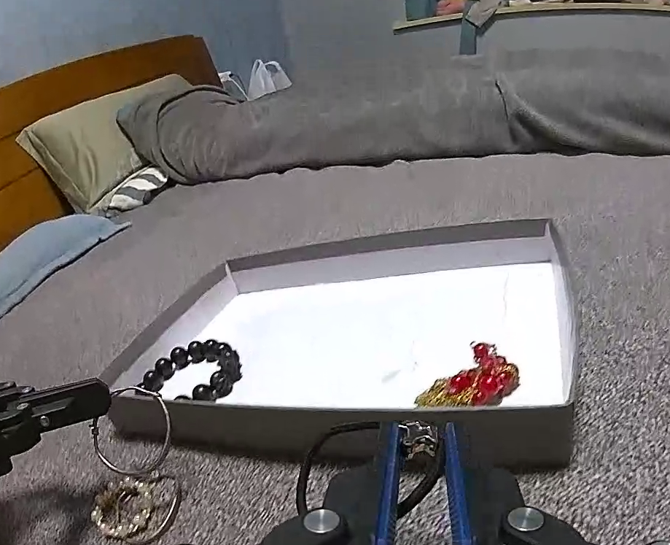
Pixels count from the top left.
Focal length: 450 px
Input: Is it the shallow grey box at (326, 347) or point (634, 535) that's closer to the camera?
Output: point (634, 535)
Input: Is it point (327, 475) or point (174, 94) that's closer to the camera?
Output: point (327, 475)
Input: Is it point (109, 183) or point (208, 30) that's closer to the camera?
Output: point (109, 183)
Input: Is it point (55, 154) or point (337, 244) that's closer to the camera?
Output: point (337, 244)
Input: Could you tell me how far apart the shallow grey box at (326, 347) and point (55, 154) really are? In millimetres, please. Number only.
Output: 1298
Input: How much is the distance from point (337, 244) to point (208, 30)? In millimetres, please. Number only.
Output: 2007
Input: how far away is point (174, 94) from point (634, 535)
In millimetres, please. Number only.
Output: 1472
